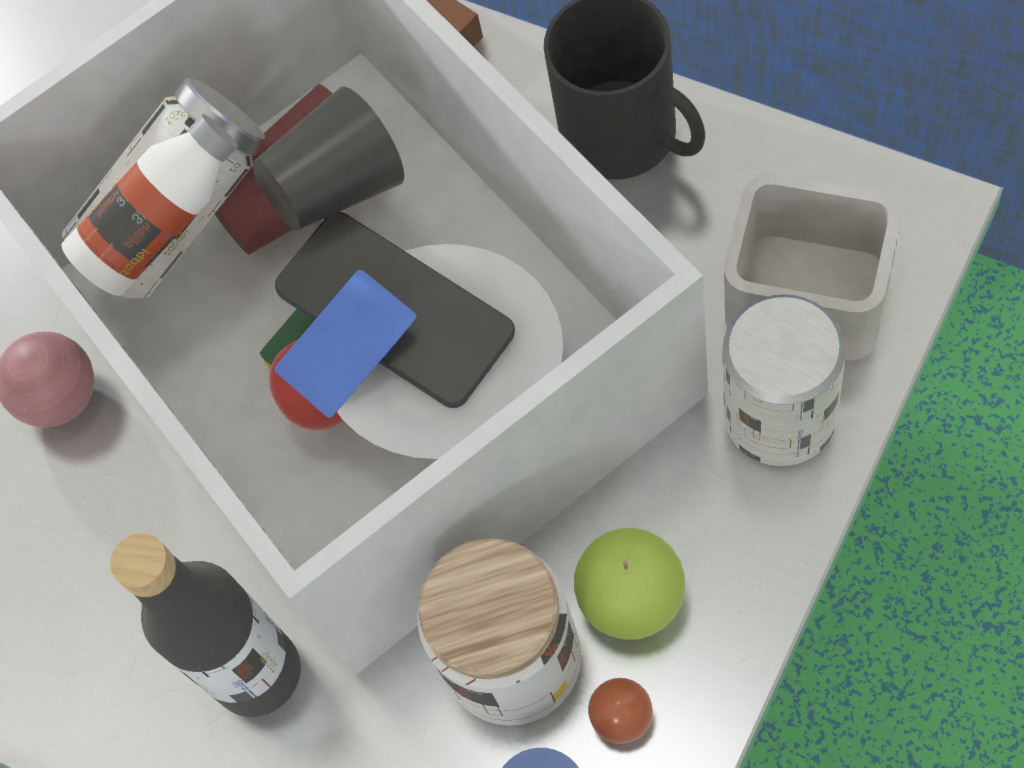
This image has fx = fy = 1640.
Could you estimate how far the mug seen at (612, 62) is from the camera (meters)? Answer in a sentence.
Relative to the camera, the mug seen at (612, 62) sits at a depth of 1.196 meters.
Distance between the phone seen at (441, 307) and the mug seen at (612, 62) please
(in meters) Answer in a sentence.
Going straight from the phone seen at (441, 307) to the mug seen at (612, 62) covers 0.255 meters.
I need to know if the ball seen at (620, 710) is closer than 0.4 meters to the camera. Reply YES or NO.
NO.
